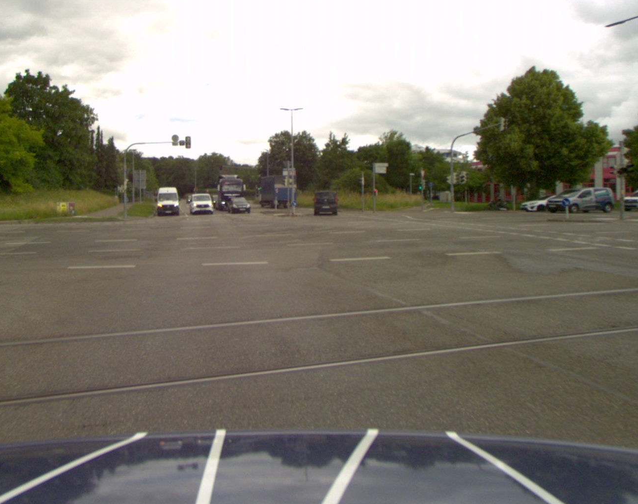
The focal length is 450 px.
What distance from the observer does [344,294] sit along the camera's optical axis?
9742mm

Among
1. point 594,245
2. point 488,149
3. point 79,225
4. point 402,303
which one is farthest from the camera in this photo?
point 488,149

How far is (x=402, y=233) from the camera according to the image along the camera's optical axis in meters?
26.6

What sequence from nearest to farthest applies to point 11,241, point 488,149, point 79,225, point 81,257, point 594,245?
point 81,257 → point 11,241 → point 594,245 → point 79,225 → point 488,149

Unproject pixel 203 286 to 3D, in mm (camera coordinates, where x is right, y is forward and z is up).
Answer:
(-2204, 8211, -648)

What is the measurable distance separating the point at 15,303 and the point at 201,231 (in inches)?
555

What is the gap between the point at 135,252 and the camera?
1320 centimetres

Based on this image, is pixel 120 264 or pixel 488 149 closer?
pixel 120 264

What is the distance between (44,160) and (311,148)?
1537 inches

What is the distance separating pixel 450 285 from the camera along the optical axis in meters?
11.1

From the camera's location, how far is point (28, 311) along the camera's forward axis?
19.8ft

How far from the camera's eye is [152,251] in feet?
43.8

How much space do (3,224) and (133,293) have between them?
24299mm

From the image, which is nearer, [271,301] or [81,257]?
[271,301]

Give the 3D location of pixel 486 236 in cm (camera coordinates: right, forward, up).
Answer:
(792, 2493, 92)

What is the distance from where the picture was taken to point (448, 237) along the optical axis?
951 inches

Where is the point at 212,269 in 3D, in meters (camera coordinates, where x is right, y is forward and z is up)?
(-2.53, 10.14, -0.42)

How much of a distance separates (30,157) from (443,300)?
46292 millimetres

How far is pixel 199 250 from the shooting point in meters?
13.6

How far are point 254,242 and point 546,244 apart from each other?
39.6 ft

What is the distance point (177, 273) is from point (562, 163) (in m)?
41.4

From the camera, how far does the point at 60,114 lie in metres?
50.9

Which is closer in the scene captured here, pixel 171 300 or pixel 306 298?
pixel 171 300
